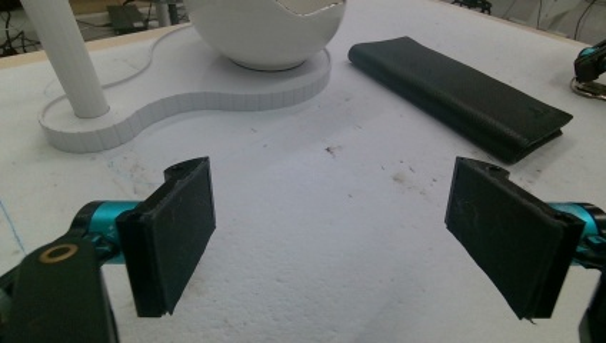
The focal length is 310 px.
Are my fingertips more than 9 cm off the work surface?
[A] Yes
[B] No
[B] No
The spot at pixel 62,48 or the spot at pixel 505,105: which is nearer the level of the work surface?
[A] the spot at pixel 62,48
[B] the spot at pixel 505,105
[B] the spot at pixel 505,105
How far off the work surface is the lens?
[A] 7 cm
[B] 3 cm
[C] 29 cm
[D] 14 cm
[D] 14 cm
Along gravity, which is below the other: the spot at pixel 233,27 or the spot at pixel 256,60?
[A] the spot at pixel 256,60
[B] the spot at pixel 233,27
[A] the spot at pixel 256,60
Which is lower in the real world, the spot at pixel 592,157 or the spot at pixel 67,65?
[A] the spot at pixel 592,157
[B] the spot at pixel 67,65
[A] the spot at pixel 592,157
